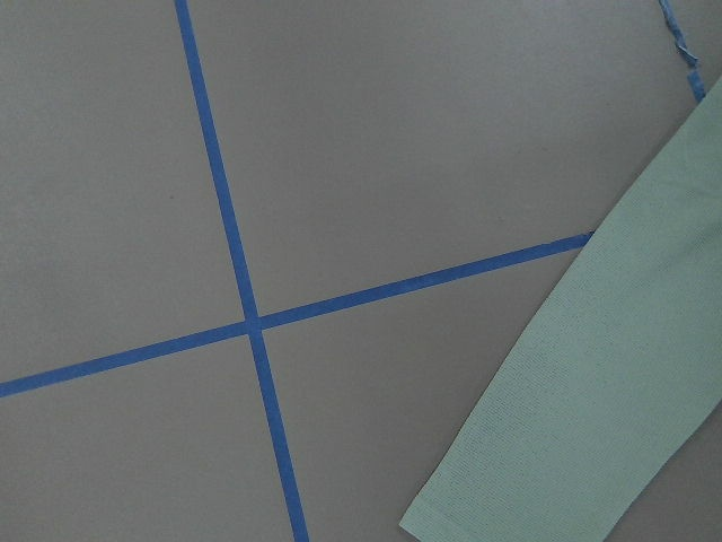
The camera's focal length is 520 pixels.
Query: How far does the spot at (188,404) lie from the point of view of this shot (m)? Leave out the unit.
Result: 0.381
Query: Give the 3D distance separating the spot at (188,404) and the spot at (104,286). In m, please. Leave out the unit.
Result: 0.111
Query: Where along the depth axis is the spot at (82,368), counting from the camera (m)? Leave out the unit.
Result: 0.384
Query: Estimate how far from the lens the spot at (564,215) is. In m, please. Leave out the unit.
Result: 0.413
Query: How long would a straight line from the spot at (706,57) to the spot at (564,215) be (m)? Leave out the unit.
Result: 0.193
